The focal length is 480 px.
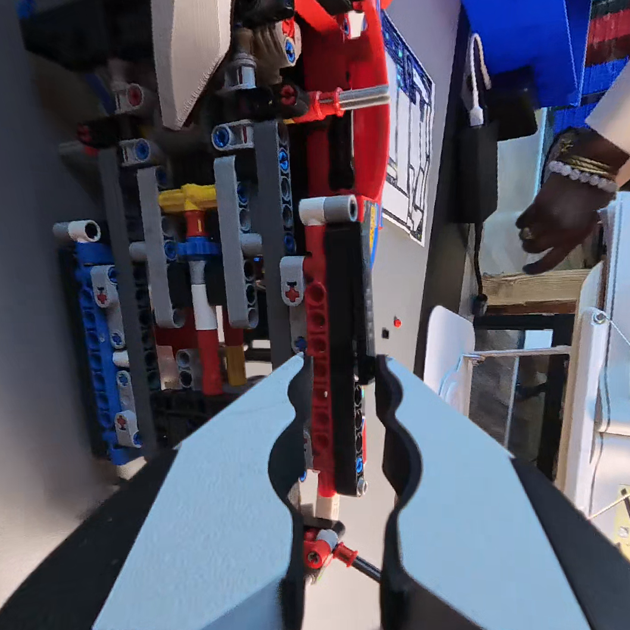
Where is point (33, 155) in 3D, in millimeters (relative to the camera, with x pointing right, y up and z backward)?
(-104, 55, -204)

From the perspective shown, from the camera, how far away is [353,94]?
6.21 inches

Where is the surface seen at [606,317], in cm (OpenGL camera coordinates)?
(28.1, -0.8, -44.6)

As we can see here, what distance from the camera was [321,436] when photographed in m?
0.155

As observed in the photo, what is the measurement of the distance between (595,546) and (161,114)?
0.175m

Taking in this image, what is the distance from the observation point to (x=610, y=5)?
4.488m

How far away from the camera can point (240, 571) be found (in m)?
0.066

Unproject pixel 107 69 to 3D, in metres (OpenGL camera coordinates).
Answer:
(-0.068, 0.077, -0.186)

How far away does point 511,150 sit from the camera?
1.007 meters

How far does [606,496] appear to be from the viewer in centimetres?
41.0

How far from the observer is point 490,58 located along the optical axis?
2.110ft

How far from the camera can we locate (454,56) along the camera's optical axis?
0.578 meters

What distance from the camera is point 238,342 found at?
0.176m
